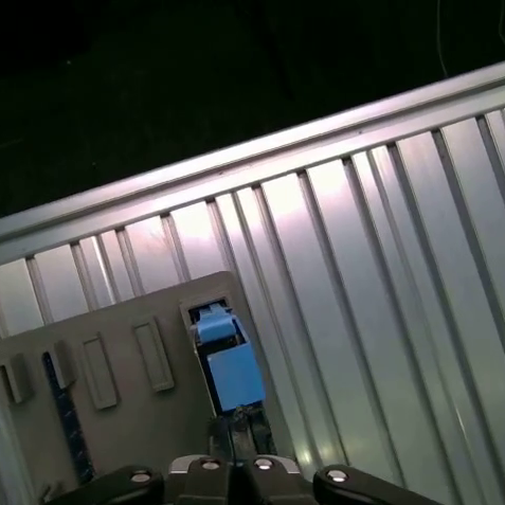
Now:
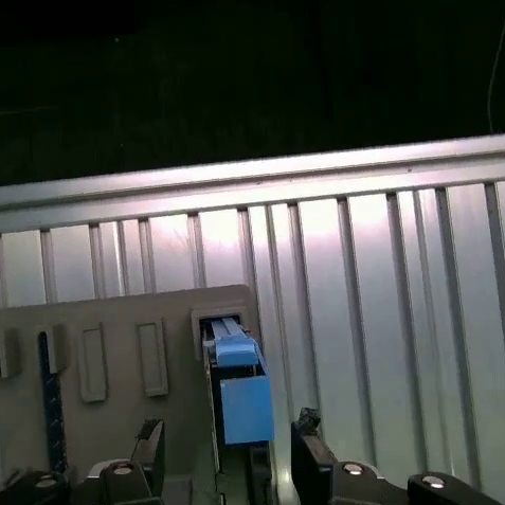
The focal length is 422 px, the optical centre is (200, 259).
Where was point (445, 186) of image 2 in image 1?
[395, 141]
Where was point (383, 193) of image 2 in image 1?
[339, 158]
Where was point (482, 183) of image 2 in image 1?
[428, 131]
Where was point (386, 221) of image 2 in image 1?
[347, 185]
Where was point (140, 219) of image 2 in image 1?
[116, 229]
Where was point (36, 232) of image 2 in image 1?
[22, 260]
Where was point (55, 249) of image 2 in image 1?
[43, 273]
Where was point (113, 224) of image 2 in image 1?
[93, 239]
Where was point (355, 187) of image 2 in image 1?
[311, 159]
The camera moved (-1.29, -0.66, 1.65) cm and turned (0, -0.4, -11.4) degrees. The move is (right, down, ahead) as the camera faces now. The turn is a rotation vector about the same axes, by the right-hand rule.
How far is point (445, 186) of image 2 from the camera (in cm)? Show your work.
Match in image 1: (395, 141)
Lens distortion: small
With the camera's turn undone = (395, 141) rotated by (0, 0.4, 11.4) degrees = (418, 182)
Parallax in x = 418 − 445 = -27 px
Pixels from centre = 418 − 200 = 218 px
Depth = (focal length × move right − pixels from centre × move ahead) / parallax = (422 × (-1.29) − 218 × 1.65) / (-27) = (-544.38 − 359.7) / (-27) = -904.08 / (-27) = 33.5 cm
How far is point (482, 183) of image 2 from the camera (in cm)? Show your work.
Match in image 1: (428, 131)
Lens distortion: small
With the camera's turn undone = (428, 131) rotated by (0, 0.4, 11.4) degrees = (453, 179)
Parallax in x = 453 − 482 = -29 px
Pixels from centre = 453 − 200 = 253 px
Depth = (focal length × move right − pixels from centre × move ahead) / parallax = (422 × (-1.29) − 253 × 1.65) / (-29) = (-544.38 − 417.45) / (-29) = -961.83 / (-29) = 33.2 cm
